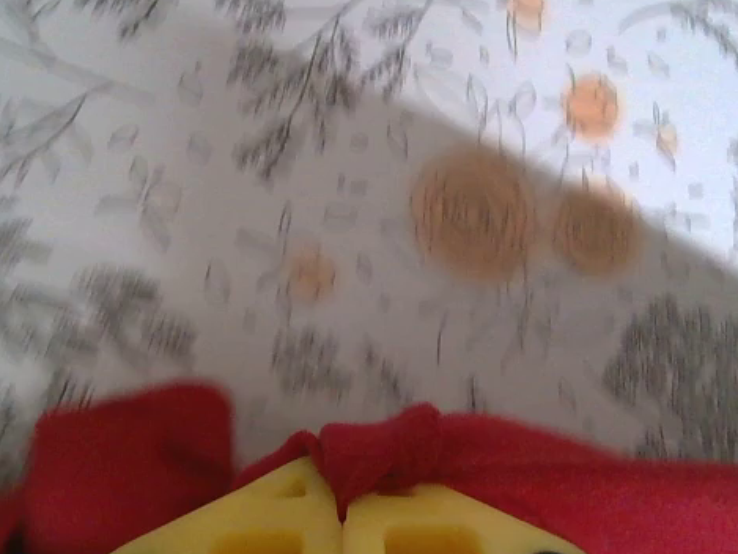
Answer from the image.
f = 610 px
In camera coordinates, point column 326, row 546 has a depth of 6.7 cm.
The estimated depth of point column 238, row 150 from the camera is 15.4 cm.
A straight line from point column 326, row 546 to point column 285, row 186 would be 10.7 cm long.
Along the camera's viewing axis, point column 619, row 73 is 19.8 cm out.
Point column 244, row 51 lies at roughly 15.6 cm from the camera.
